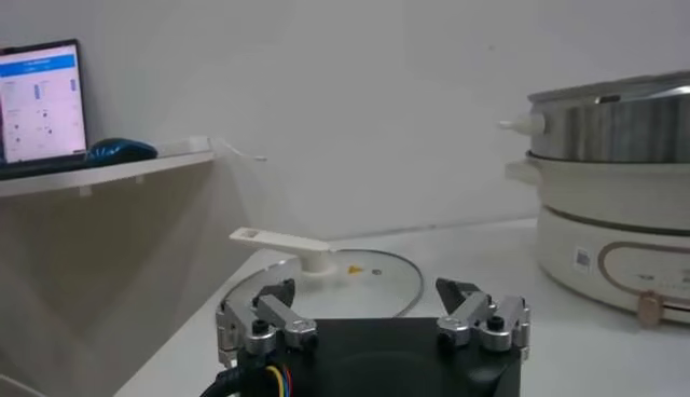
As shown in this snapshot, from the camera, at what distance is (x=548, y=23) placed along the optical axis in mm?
634

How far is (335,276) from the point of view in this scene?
497 millimetres

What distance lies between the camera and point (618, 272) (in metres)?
0.339

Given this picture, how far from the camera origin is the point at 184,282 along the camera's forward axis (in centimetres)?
78.2

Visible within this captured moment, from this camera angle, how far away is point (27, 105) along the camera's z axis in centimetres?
69.0

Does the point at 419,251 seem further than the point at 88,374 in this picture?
No

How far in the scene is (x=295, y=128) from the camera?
27.46 inches

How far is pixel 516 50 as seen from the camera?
2.120ft

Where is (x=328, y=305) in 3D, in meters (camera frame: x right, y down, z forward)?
(-0.021, 0.125, 0.438)

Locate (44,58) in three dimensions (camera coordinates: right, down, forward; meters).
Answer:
(-0.586, -0.283, 0.688)

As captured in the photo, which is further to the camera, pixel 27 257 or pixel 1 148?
pixel 27 257

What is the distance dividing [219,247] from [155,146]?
0.240m

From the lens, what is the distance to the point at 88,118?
2.342ft

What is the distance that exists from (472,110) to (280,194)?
0.408 metres

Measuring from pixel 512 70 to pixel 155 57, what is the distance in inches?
26.76

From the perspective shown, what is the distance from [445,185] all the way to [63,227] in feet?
2.708

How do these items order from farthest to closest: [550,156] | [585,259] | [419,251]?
1. [419,251]
2. [550,156]
3. [585,259]

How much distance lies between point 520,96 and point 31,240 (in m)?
1.071

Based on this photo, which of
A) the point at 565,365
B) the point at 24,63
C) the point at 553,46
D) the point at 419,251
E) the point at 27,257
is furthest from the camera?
the point at 27,257

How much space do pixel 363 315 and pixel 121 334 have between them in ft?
2.308

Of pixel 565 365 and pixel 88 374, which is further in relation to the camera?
pixel 88 374

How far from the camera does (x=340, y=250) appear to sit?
0.653 meters

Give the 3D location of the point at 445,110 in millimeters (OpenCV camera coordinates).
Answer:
(191, -178, 674)
